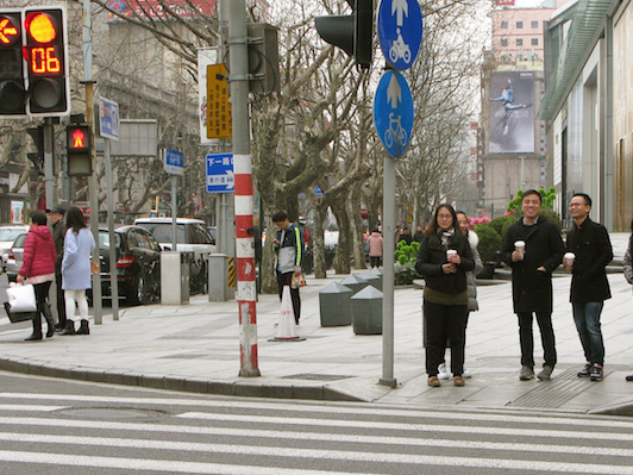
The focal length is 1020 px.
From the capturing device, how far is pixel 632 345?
13.2 meters

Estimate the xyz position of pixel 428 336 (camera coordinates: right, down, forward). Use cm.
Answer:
(112, 98, 1008)

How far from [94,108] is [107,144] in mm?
829

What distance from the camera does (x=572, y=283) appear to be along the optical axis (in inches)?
404

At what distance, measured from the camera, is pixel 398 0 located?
937 cm

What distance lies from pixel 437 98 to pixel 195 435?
35709 mm

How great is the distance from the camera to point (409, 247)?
29250 millimetres

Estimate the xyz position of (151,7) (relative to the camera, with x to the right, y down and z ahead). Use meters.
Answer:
(-3.68, -5.15, 23.38)

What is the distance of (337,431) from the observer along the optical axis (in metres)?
7.69

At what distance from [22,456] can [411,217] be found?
153ft

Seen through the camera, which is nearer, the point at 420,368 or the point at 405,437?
the point at 405,437

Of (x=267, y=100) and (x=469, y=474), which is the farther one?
(x=267, y=100)

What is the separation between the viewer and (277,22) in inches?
1108

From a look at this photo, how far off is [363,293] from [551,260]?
5.33m

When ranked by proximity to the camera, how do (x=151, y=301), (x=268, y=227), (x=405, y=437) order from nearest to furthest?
(x=405, y=437) < (x=151, y=301) < (x=268, y=227)

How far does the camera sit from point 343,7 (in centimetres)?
2681

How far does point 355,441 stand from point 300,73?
2176cm

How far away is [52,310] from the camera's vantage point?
49.4 feet

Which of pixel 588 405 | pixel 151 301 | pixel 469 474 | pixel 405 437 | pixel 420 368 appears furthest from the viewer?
pixel 151 301

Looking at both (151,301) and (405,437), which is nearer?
(405,437)

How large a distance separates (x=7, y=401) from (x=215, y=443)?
2.90 m

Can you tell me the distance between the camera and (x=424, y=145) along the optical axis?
47.0 metres

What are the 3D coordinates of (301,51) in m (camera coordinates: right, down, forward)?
(-0.38, -4.84, 26.90)
